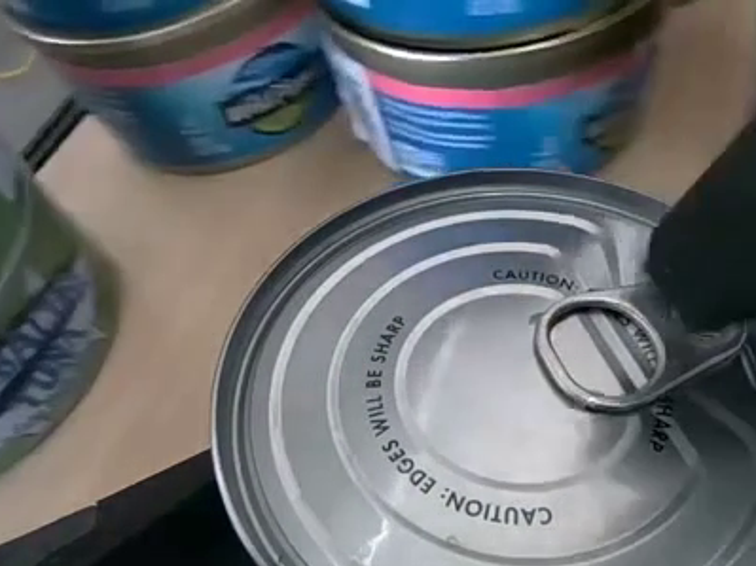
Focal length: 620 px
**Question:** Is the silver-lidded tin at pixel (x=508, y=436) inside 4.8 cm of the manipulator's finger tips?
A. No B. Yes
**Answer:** B

